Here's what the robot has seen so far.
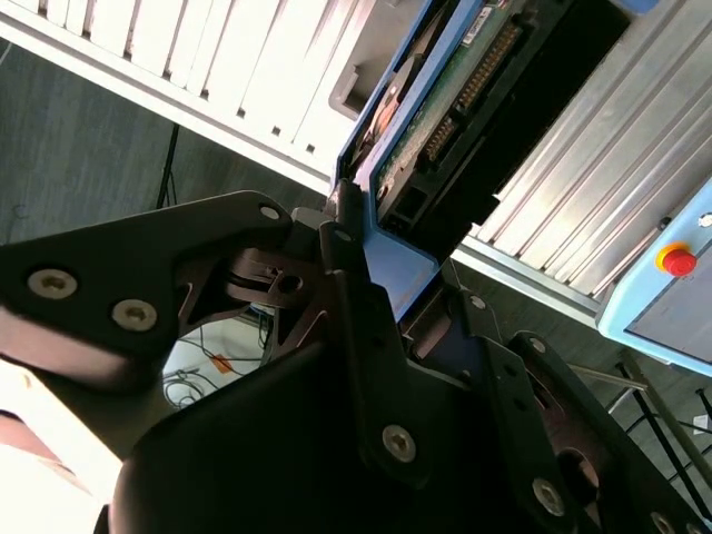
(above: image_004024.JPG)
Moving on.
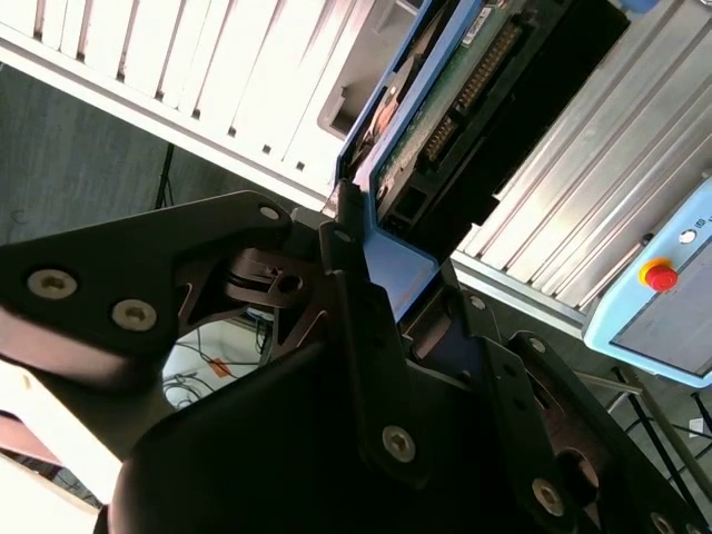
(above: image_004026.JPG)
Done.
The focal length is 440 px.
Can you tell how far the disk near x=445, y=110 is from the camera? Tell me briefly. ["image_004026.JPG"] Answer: 4.6 inches from the camera.
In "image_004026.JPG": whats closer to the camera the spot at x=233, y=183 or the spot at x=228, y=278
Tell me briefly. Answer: The spot at x=228, y=278, I think.
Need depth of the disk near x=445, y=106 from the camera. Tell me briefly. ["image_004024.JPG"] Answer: Roughly 4.7 inches from the viewpoint.
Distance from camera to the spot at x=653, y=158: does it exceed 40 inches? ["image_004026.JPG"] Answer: no
